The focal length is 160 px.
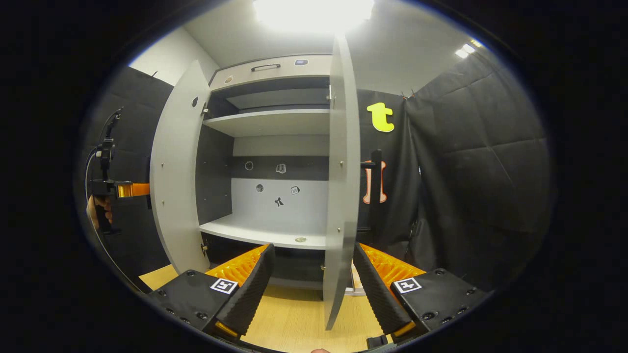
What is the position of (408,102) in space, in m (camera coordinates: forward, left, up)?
(0.336, -0.266, 0.252)

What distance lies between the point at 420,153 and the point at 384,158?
0.10 m

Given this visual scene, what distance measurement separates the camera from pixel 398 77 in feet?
1.23

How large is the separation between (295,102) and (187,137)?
0.18 m

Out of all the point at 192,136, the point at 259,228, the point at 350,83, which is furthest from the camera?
the point at 259,228

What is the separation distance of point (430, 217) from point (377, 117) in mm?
323

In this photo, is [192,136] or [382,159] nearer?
[192,136]

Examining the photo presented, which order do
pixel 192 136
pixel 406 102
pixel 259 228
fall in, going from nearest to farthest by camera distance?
pixel 192 136
pixel 259 228
pixel 406 102

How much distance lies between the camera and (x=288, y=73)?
151 mm

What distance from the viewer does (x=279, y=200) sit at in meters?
0.27

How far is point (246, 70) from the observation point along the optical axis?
0.15m

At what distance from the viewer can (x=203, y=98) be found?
14.6 centimetres

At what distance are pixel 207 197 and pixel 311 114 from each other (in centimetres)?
19.9

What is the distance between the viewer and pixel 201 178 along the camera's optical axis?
0.596ft

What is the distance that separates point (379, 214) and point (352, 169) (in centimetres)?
36.9

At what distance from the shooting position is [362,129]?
0.38 meters

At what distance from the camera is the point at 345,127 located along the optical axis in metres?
0.07

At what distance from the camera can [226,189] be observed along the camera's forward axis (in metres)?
0.26

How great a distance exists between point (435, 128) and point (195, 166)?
43.8 centimetres

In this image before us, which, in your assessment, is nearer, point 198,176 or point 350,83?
point 350,83

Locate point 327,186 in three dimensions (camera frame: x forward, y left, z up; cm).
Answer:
(26.5, -2.0, -1.1)

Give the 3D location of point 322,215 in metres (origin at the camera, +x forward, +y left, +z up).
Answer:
(0.265, -0.013, -0.069)

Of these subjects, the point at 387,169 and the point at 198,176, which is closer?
the point at 198,176
